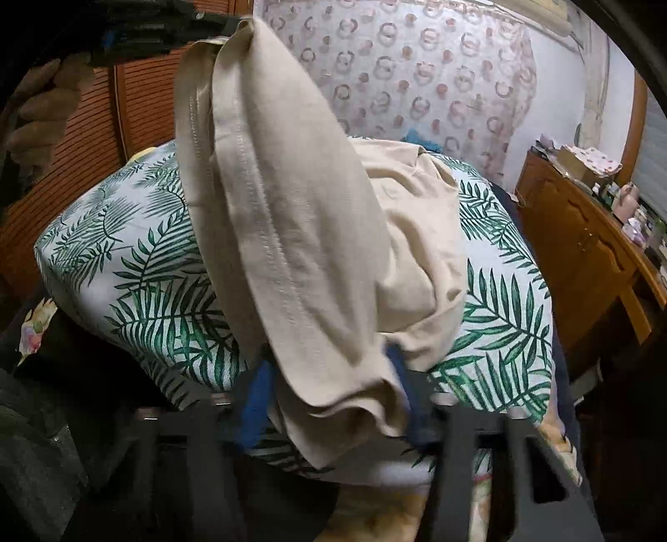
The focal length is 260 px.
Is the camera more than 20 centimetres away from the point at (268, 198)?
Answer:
no
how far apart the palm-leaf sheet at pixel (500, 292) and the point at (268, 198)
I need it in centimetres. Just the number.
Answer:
18.4
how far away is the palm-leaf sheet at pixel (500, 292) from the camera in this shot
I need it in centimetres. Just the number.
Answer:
17.7
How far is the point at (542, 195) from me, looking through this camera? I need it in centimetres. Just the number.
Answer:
126.1
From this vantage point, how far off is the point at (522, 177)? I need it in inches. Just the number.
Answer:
61.9
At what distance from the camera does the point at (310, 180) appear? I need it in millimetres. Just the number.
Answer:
90
